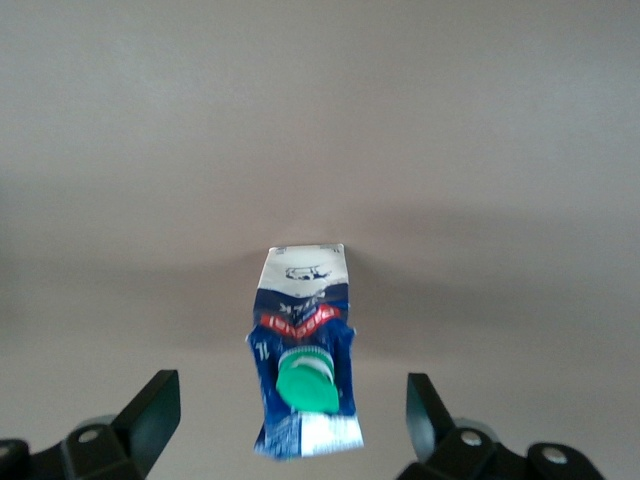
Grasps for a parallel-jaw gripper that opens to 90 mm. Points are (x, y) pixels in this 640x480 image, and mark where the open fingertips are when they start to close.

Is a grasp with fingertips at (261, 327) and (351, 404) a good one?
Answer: No

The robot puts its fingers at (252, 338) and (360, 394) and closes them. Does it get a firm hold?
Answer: No

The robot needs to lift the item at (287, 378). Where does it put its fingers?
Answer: [[246, 375], [369, 359]]

